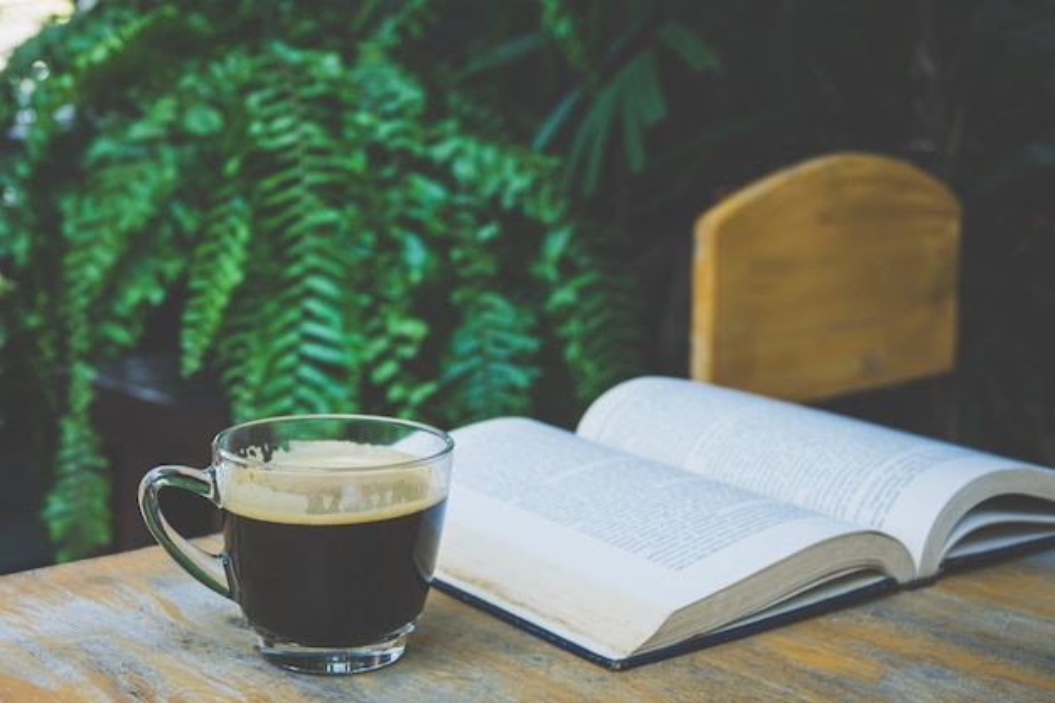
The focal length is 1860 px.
The glass coffee cup at (317, 533) has a width of 10.7cm.
The true length of the cup base, not its pixel size, is 5.0cm.
The camera is separated from the cup base by 65.7cm.
Measured from the camera, the glass coffee cup at (317, 533) is 64.3cm away.
